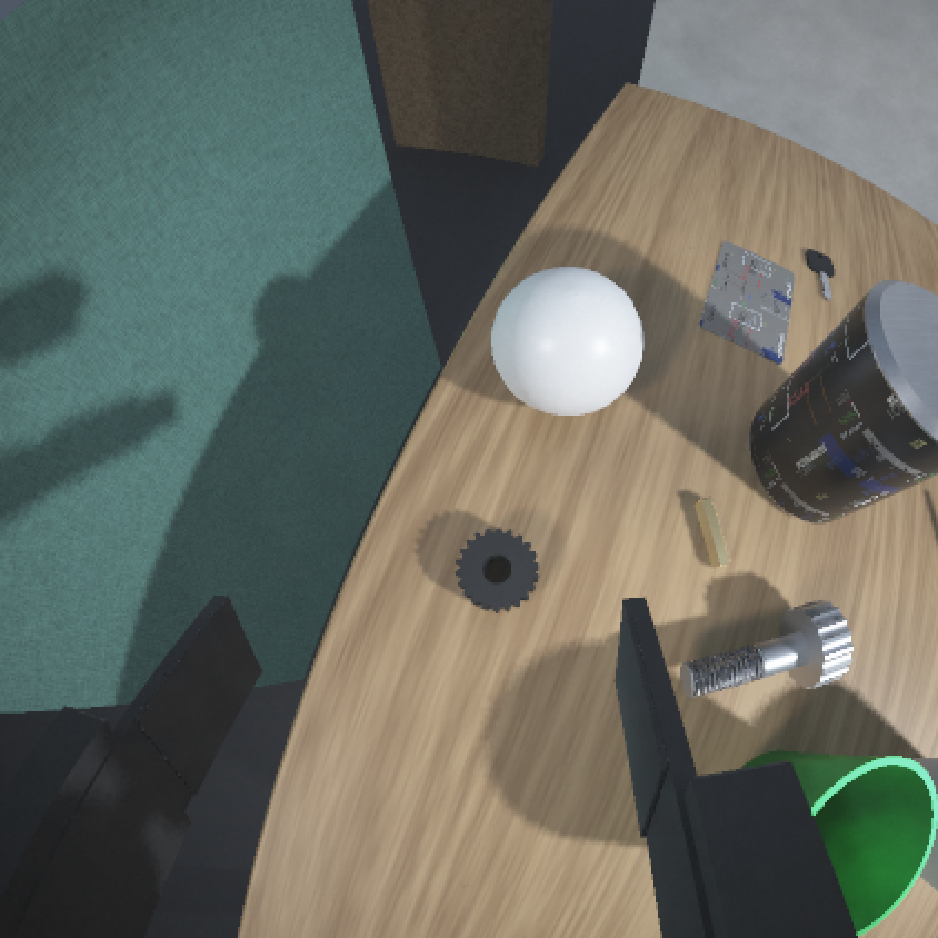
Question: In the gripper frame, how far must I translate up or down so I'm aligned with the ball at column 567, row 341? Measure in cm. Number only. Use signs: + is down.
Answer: -4.7

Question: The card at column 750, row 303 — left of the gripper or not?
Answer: No.

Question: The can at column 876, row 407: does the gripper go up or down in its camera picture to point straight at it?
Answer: up

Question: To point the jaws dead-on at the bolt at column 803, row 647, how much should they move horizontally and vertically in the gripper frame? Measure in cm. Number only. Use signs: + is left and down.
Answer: [-13.9, 6.5]

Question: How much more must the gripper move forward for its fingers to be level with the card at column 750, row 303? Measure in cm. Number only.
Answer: 21.0

